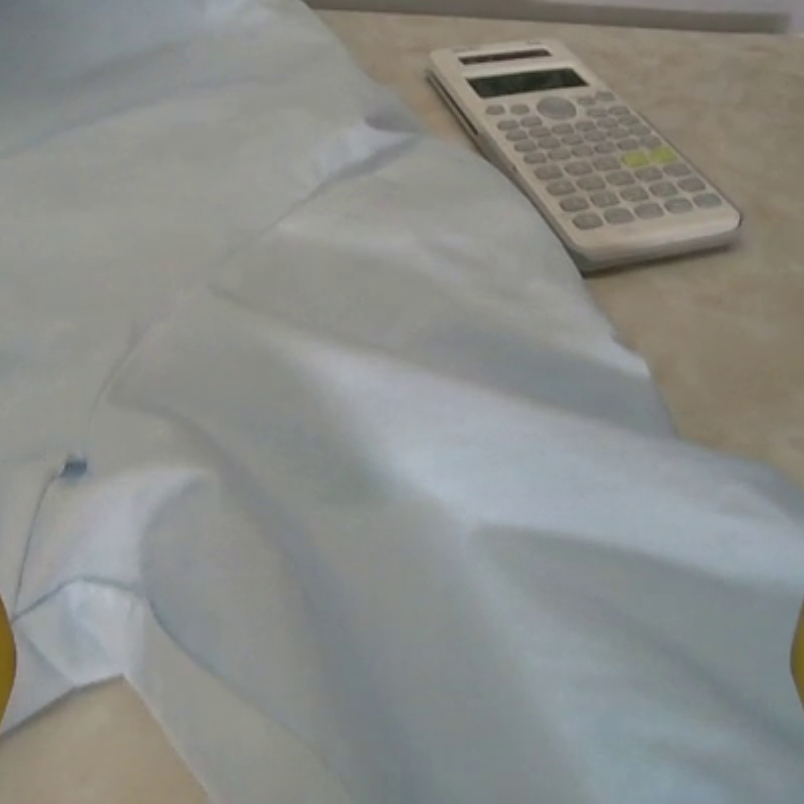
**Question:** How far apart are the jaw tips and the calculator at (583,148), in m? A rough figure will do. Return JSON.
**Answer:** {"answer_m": 0.29}

